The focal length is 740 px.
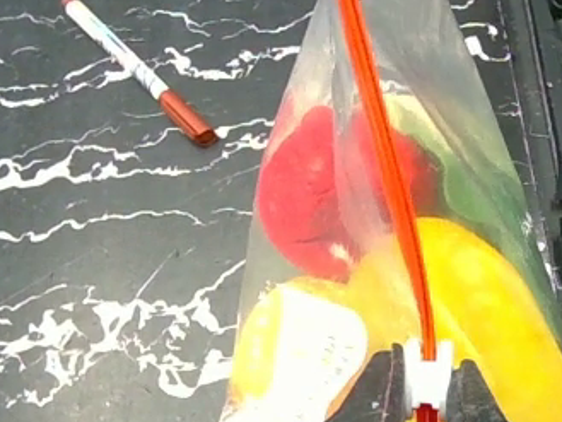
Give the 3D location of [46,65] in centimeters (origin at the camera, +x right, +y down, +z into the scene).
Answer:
(-13.9, -8.8, 50.3)

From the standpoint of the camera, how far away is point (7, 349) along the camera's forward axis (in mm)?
430

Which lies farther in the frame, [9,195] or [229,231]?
[9,195]

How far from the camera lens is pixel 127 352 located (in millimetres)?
415

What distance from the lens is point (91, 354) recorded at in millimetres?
419

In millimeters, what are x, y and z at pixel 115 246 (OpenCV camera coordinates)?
(-89, 21, 442)

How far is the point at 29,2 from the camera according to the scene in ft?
1.728

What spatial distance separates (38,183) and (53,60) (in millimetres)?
84

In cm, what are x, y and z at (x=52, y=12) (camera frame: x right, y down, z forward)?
(-13.9, -12.4, 52.0)

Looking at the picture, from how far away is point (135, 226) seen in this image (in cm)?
44.5

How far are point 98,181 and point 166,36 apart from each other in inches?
4.06

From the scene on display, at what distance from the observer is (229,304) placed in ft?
1.356

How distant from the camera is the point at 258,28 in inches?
19.05

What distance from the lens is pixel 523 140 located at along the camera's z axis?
0.417 meters

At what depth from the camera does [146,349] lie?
1.355 ft

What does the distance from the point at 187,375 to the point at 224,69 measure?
188 mm

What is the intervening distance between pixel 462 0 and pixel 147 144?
0.691 feet

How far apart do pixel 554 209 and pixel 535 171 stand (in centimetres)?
2.6

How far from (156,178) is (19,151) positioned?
0.087m
